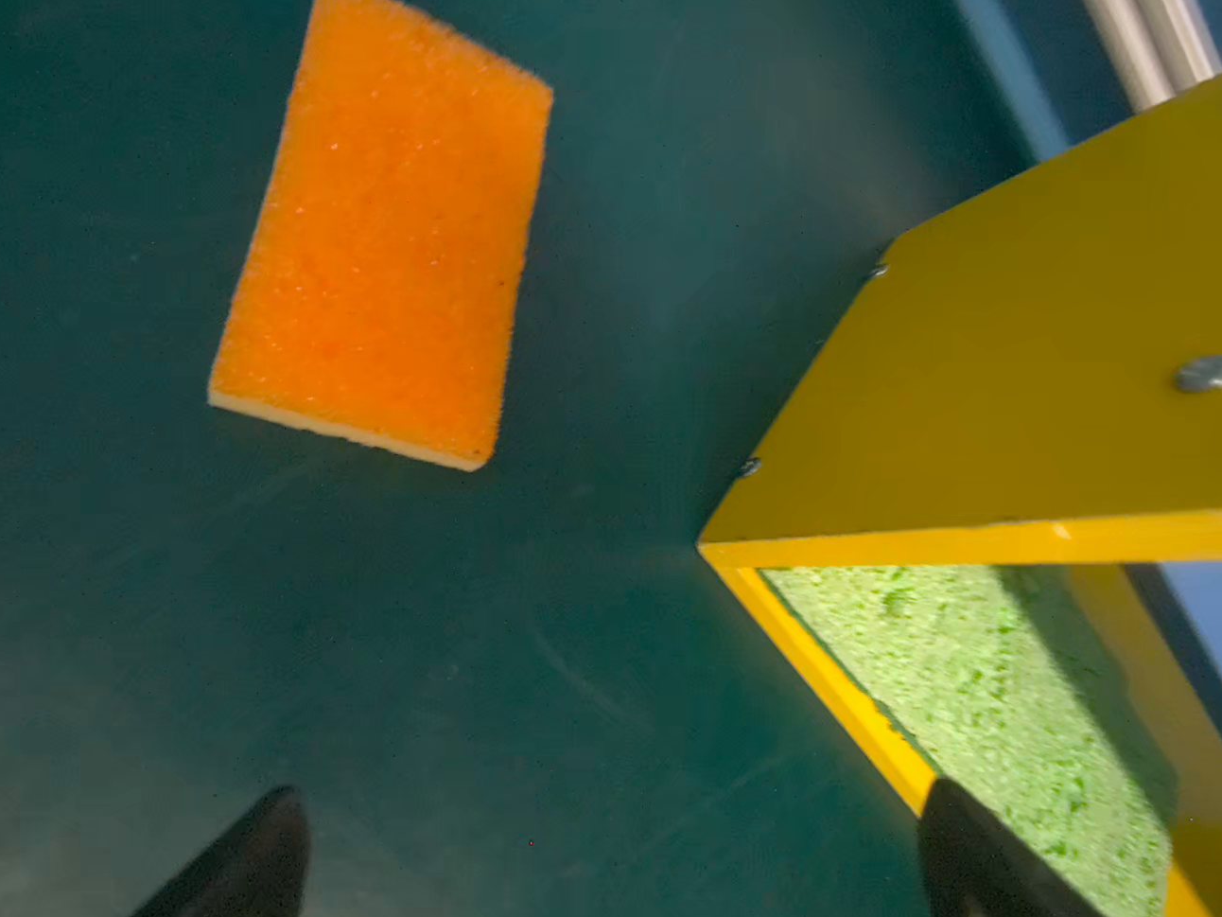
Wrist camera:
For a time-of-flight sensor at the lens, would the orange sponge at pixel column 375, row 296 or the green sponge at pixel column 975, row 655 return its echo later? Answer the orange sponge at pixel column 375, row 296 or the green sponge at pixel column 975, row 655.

The green sponge.

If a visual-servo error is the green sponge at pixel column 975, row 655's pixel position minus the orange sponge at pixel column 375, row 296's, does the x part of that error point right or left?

Right.

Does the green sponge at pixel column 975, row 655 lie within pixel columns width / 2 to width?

Yes.

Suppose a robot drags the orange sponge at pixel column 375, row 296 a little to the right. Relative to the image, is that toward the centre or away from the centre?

Toward the centre.

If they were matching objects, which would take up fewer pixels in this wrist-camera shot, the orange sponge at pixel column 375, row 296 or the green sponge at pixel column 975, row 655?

The green sponge.

